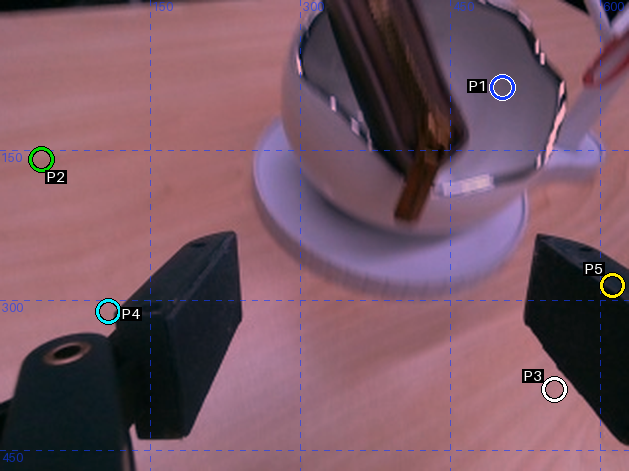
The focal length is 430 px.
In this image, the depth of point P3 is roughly 19.2 centimetres.
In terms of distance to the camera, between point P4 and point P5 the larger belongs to point P4.
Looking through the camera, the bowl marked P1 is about 22.6 centimetres away.
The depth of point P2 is 25.8 centimetres.
